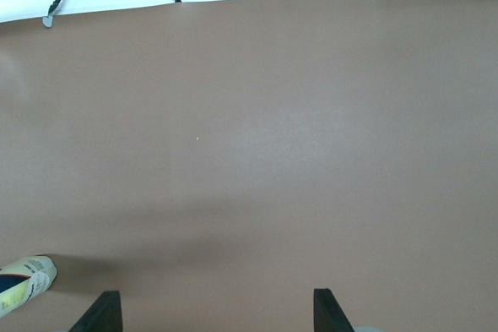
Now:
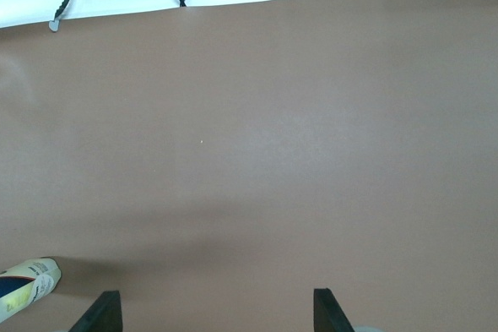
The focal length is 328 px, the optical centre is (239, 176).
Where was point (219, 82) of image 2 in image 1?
[214, 78]
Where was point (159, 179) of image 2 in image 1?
[155, 176]
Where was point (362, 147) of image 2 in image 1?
[358, 143]
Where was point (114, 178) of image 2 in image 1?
[109, 175]
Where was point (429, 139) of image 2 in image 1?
[425, 136]
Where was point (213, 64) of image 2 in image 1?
[209, 60]
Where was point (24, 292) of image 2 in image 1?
[20, 290]
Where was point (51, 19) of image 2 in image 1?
[45, 15]
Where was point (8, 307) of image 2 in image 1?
[3, 305]
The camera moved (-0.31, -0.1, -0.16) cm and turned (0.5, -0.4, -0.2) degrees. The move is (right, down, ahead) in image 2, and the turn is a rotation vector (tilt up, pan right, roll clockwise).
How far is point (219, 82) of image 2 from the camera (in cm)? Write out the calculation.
Same point in image 1: (214, 78)
Lens distortion: small
Corrected for the turn = (214, 78) rotated by (-0.5, 0.4, 0.2) degrees = (217, 81)
Parallax in x = 217 − 219 = -2 px, too small to triangulate
Depth by eye ≈ 63.5 cm
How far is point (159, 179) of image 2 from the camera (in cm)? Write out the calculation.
Same point in image 1: (155, 176)
Lens distortion: small
Corrected for the turn = (155, 176) rotated by (-0.5, 0.4, 0.2) degrees = (157, 179)
Parallax in x = 157 − 159 = -2 px, too small to triangulate
Depth by eye ≈ 64.1 cm
